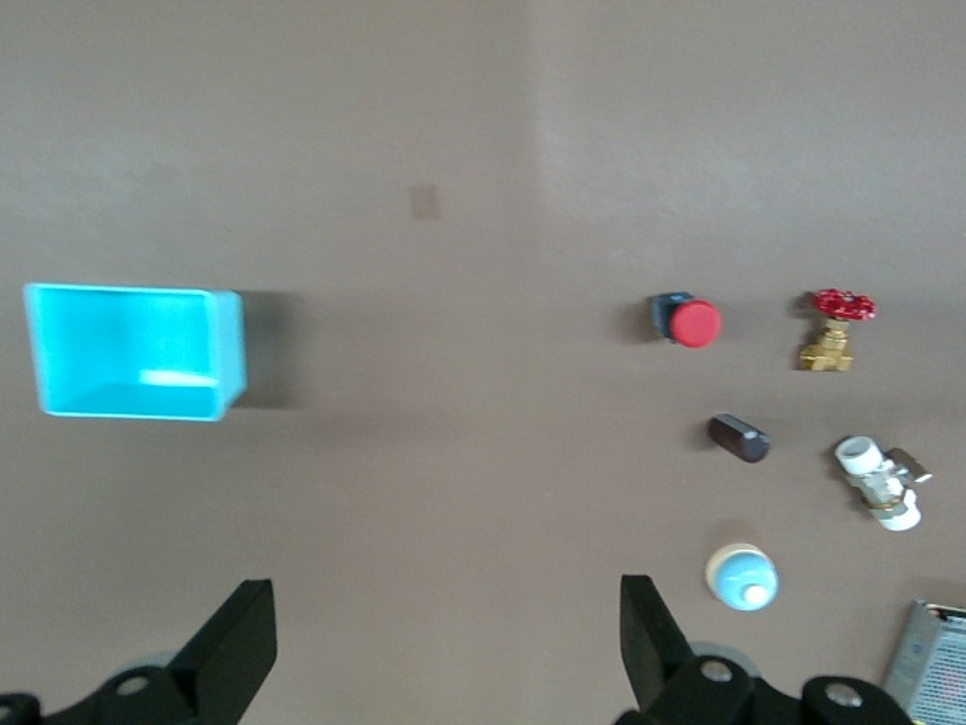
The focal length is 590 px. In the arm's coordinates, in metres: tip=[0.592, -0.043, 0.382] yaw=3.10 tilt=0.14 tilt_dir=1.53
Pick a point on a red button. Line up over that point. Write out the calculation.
Red button: at (696, 320)
Where the gripper would land: (476, 342)
Error right in the image ≈ 0.177 m
Error up in the image ≈ 0.027 m
Image right, in the arm's axes = (cos(yaw), sin(yaw)) = (cos(3.10), sin(3.10)) = (-0.999, 0.042)
Image up, in the arm's axes = (-sin(yaw), cos(yaw)) = (-0.042, -0.999)
Move = error right * image right + error up * image up = 0.177 * (-0.999, 0.042) + 0.027 * (-0.042, -0.999) = (-0.178, -0.020) m
New position = tip + move = (0.592, -0.043) + (-0.178, -0.020) = (0.414, -0.063) m
Length of the move = sqrt((-0.178)^2 + (-0.020)^2) = 0.179 m
Lined up before moving (within 0.02 m)? 0.179 >= 0.02, so no
